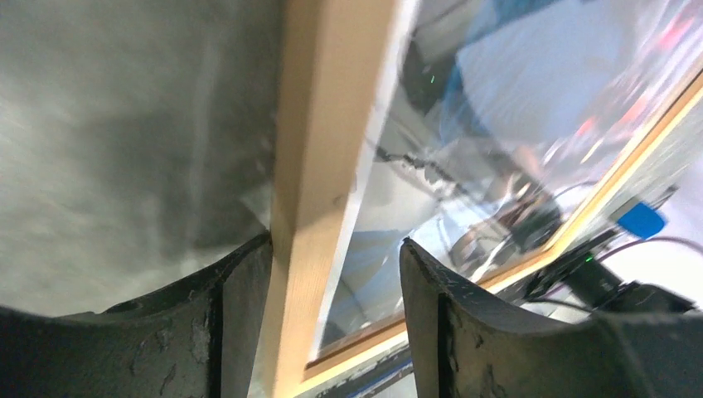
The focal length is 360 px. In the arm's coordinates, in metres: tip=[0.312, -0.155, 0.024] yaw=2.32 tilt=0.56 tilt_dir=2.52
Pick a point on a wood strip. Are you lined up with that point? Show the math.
Wood strip: pixel (337, 31)
Going straight down, the gripper lands at: (335, 242)
Offset right in the picture ≈ 0.003 m
Offset up in the picture ≈ 0.084 m
Picture right, in the arm's axes = (cos(yaw), sin(yaw)) = (cos(2.32), sin(2.32)) = (-0.681, 0.732)
Picture up, in the arm's axes = (-sin(yaw), cos(yaw)) = (-0.732, -0.681)
Move = offset right × picture right + offset up × picture up = 0.003 × (-0.681, 0.732) + 0.084 × (-0.732, -0.681) = (-0.064, -0.055) m
New position = tip + move = (0.312, -0.155) + (-0.064, -0.055) = (0.248, -0.210) m
Distance to move = √((-0.064)² + (-0.055)²) = 0.084 m
Lined up (within 0.02 m)? 0.084 ≥ 0.02, so no
